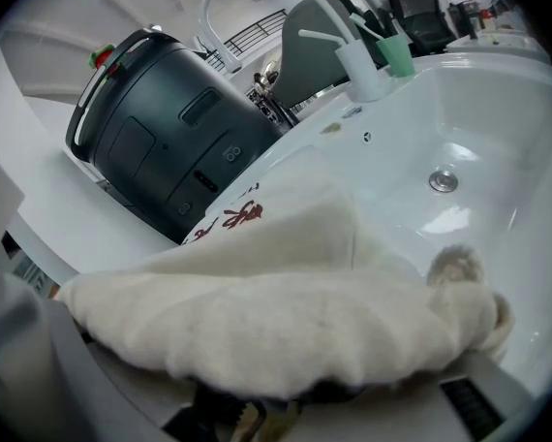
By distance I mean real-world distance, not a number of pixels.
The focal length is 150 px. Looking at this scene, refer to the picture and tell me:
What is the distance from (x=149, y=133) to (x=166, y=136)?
53 millimetres

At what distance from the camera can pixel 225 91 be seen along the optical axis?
0.32m

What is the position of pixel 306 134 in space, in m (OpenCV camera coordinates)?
(0.062, -0.173, 0.266)

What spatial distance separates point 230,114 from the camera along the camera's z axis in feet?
1.15

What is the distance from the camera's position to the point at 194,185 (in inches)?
15.81

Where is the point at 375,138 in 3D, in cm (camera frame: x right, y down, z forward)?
(16.5, -13.6, 20.0)

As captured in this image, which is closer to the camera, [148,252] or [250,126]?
[148,252]

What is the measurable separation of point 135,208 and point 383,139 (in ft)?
2.27

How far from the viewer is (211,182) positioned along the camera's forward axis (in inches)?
16.27

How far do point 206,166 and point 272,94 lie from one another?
1.379 ft

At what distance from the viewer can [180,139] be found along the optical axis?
32.9 centimetres

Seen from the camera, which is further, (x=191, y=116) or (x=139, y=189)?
(x=139, y=189)

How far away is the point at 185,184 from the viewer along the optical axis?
0.39m

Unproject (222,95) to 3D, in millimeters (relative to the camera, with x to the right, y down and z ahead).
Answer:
(-145, -354, 321)

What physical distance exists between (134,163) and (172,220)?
0.23 meters

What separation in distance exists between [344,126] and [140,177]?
55.4 cm

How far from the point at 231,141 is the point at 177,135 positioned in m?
0.16

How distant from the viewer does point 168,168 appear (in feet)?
1.16

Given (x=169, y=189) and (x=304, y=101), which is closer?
(x=169, y=189)

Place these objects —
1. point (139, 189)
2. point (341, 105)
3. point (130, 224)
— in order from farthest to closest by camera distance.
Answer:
point (139, 189), point (130, 224), point (341, 105)

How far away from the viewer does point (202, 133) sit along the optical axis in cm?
34.4

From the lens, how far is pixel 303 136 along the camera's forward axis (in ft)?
0.88

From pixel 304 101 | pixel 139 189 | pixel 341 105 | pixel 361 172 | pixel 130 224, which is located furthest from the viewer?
pixel 304 101
